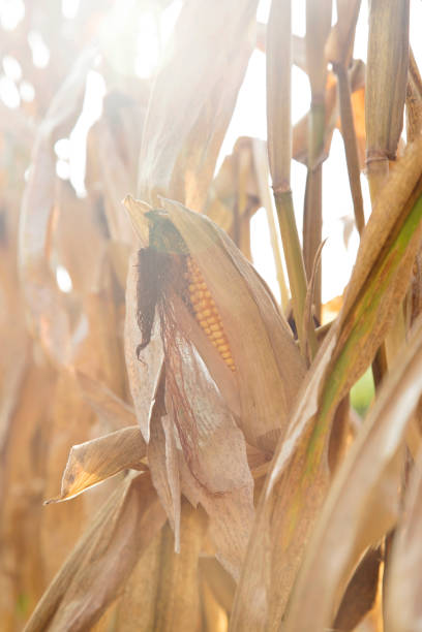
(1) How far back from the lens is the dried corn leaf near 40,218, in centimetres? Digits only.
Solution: 97.9
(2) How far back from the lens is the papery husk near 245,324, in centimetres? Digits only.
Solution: 67.4
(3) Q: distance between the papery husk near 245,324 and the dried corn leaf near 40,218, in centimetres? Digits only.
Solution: 38.2
